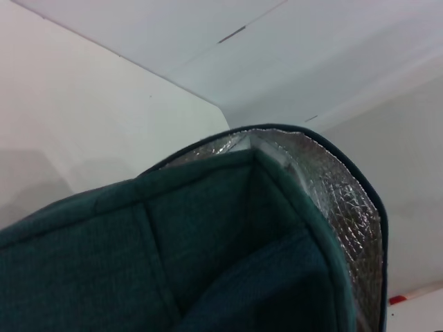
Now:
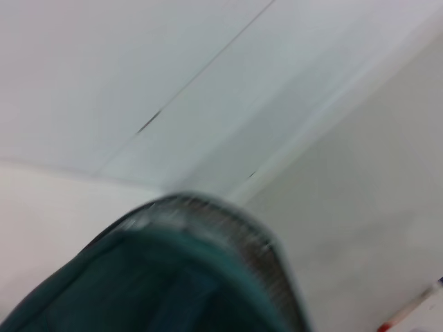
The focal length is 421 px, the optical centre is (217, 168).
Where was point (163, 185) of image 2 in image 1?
[221, 108]
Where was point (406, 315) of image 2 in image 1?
[424, 294]
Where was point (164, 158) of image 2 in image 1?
[230, 80]
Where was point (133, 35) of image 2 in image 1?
out of view
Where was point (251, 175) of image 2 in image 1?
[308, 119]
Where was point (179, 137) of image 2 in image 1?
[252, 62]
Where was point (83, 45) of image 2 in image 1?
out of view
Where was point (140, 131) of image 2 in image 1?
[216, 44]
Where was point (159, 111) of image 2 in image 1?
[241, 27]
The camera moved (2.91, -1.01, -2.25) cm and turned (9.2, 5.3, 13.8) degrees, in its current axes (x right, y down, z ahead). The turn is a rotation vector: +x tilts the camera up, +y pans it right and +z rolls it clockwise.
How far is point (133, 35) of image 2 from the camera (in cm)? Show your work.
Match in image 1: out of view, so can't triangulate
Estimated depth ≈ 44.8 cm
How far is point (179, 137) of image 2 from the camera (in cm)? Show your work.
Match in image 1: (252, 62)
Lens distortion: small
Corrected for the turn = (252, 62) rotated by (-9.2, -5.3, -13.8) degrees = (195, 131)
Disparity in x = 195 - 179 = 16 px
Pixels from centre = 195 - 217 = -22 px
Depth = (focal length * move right - pixels from centre * move ahead) / disparity = (421 * 2.91 - (-22) * (-2.25)) / 16 = (1225.11 - 49.5) / 16 = 1175.61 / 16 = 73.5 cm
